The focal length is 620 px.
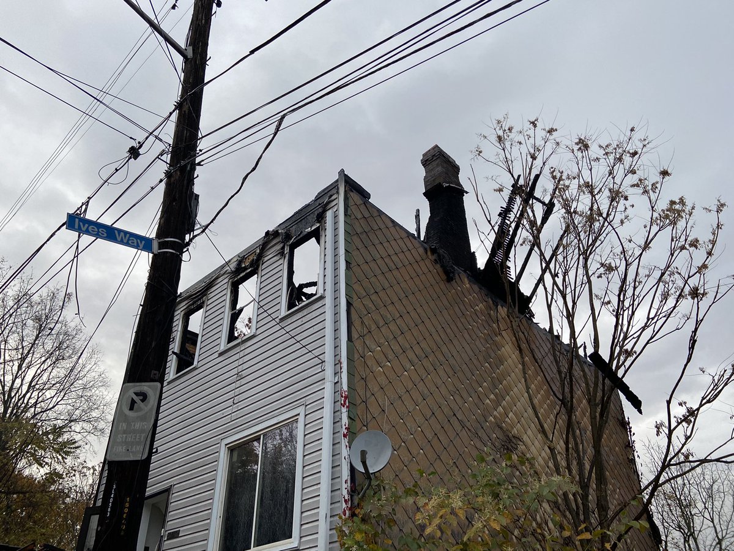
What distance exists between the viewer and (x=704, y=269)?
283 inches

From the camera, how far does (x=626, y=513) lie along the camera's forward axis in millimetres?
6125

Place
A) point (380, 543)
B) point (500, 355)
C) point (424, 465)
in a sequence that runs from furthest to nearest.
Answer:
1. point (500, 355)
2. point (424, 465)
3. point (380, 543)

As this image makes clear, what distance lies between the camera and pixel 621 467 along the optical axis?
45.3 ft

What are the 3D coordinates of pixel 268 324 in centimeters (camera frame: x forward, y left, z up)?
(989, 157, -79)

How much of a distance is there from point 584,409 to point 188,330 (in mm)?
8623

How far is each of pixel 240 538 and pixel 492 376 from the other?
515cm

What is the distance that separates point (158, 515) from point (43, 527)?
55.2 feet

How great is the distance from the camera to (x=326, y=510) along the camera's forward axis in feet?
23.8

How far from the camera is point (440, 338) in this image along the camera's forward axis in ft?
33.9

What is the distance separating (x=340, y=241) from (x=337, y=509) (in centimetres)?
381

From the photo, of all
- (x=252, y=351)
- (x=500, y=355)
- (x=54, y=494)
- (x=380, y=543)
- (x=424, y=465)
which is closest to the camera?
(x=380, y=543)

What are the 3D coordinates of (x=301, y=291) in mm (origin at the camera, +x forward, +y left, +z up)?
(10086, 1075, -255)

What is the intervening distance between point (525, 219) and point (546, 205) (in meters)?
1.44

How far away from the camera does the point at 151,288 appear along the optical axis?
5.91m

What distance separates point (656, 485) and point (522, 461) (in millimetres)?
1306

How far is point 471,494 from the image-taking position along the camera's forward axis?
6.78 metres

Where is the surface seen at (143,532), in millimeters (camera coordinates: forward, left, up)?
(10734, 3889, -4474)

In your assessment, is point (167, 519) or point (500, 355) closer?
point (167, 519)

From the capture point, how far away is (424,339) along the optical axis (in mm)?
9906

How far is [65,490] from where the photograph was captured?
2511cm

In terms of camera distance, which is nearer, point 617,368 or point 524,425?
point 617,368

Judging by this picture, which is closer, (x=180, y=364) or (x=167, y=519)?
(x=167, y=519)
